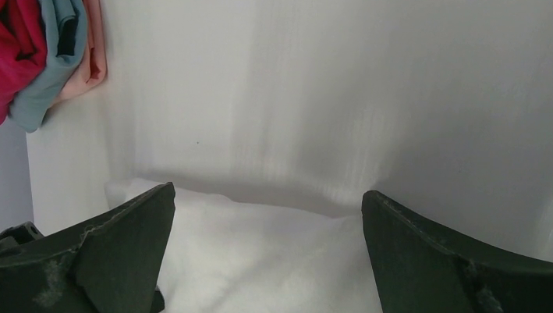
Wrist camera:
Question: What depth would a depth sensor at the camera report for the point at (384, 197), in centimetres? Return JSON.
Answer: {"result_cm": 13.2}

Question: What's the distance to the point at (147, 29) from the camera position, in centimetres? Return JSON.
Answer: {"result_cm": 25.2}

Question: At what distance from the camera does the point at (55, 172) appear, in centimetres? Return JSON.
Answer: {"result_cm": 44.1}

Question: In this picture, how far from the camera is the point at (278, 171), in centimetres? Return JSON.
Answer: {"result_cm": 18.4}

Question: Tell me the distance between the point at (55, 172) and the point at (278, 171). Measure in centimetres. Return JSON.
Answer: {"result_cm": 39.0}

